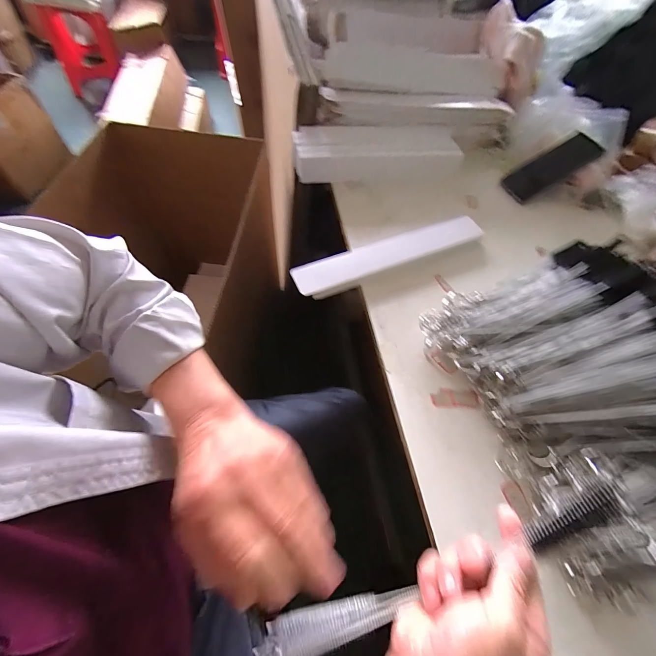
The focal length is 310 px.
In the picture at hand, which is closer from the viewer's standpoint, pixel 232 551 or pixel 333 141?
pixel 232 551

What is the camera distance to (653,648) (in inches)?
10.77

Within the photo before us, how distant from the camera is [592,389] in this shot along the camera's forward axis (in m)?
0.354

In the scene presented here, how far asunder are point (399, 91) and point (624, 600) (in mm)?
807

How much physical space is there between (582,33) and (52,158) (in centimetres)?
199.7

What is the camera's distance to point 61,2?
5.800 feet

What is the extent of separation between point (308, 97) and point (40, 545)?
70.1 centimetres

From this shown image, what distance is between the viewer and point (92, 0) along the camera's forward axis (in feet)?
5.712

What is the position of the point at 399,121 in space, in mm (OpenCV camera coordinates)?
(135, -392, 586)

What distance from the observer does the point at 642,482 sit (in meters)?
0.323

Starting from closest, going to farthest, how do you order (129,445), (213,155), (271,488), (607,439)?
(271,488)
(129,445)
(607,439)
(213,155)

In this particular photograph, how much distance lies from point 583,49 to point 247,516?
3.493ft

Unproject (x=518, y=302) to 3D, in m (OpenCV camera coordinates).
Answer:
(0.258, -0.035, 0.417)

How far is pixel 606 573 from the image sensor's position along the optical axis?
1.006 ft

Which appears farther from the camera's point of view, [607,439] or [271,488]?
[607,439]

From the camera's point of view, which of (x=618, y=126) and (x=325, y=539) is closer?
(x=325, y=539)

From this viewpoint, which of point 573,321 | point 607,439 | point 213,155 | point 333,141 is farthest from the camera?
point 213,155

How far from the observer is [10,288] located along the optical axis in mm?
216

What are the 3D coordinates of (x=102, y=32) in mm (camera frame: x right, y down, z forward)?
(-1388, -1813, 1894)

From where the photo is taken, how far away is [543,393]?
1.187 ft

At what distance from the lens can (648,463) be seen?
12.92 inches

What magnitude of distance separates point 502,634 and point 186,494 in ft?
0.692

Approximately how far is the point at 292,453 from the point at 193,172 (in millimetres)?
1006
